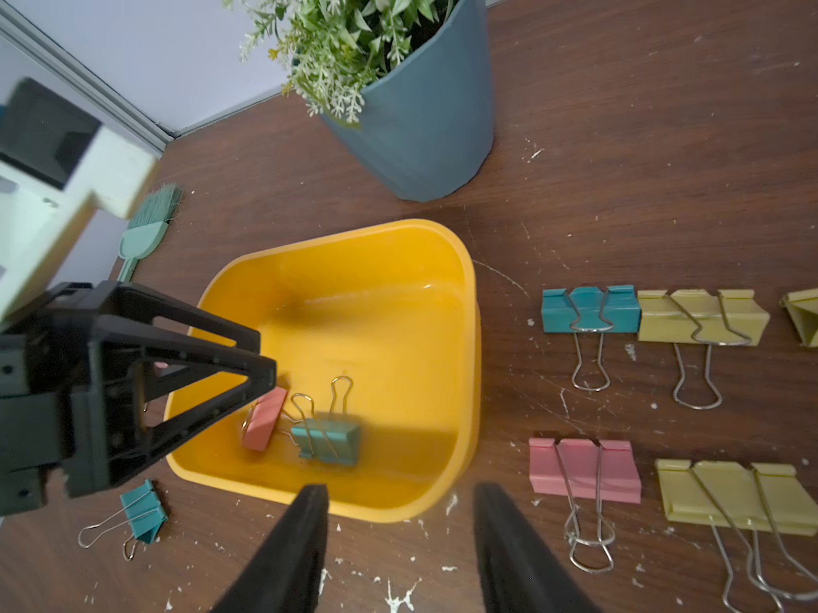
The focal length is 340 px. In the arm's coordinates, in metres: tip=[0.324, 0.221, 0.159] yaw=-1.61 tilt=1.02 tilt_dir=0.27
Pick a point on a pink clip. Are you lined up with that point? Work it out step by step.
Pink clip: at (579, 452)
Where the gripper would land if it went straight down: (492, 505)
Offset right in the image ≈ 0.052 m
Offset up in the image ≈ 0.025 m
Image right, in the arm's axes = (cos(yaw), sin(yaw)) = (cos(-1.61), sin(-1.61)) = (-0.039, -0.999)
Image up, in the arm's axes = (-sin(yaw), cos(yaw)) = (0.999, -0.039)
Move = offset right × image right + offset up × image up = 0.052 × (-0.039, -0.999) + 0.025 × (0.999, -0.039) = (0.023, -0.053) m
Goal = tip + move = (0.324, 0.221) + (0.023, -0.053) = (0.347, 0.168) m
Distance to move = √(0.023² + (-0.053)²) = 0.058 m
Lined up (within 0.02 m)? 0.058 ≥ 0.02, so no
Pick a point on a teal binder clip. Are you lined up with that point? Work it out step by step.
Teal binder clip: at (586, 309)
Where the gripper would land if it went straight down: (492, 505)
Offset right in the image ≈ 0.072 m
Offset up in the image ≈ 0.098 m
Image right, in the arm's axes = (cos(yaw), sin(yaw)) = (cos(-1.61), sin(-1.61)) = (-0.039, -0.999)
Image up, in the arm's axes = (-sin(yaw), cos(yaw)) = (0.999, -0.039)
Move = offset right × image right + offset up × image up = 0.072 × (-0.039, -0.999) + 0.098 × (0.999, -0.039) = (0.095, -0.076) m
Goal = tip + move = (0.324, 0.221) + (0.095, -0.076) = (0.419, 0.145) m
Distance to move = √(0.095² + (-0.076)²) = 0.122 m
Lined up (within 0.02 m)? 0.122 ≥ 0.02, so no
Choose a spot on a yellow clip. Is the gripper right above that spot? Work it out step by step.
Yellow clip: at (688, 315)
Where the gripper would land if it went straight down: (492, 505)
Offset right in the image ≈ 0.116 m
Offset up in the image ≈ 0.084 m
Image right, in the arm's axes = (cos(yaw), sin(yaw)) = (cos(-1.61), sin(-1.61)) = (-0.039, -0.999)
Image up, in the arm's axes = (-sin(yaw), cos(yaw)) = (0.999, -0.039)
Move = offset right × image right + offset up × image up = 0.116 × (-0.039, -0.999) + 0.084 × (0.999, -0.039) = (0.079, -0.119) m
Goal = tip + move = (0.324, 0.221) + (0.079, -0.119) = (0.403, 0.102) m
Distance to move = √(0.079² + (-0.119)²) = 0.143 m
Lined up (within 0.02 m)? 0.143 ≥ 0.02, so no
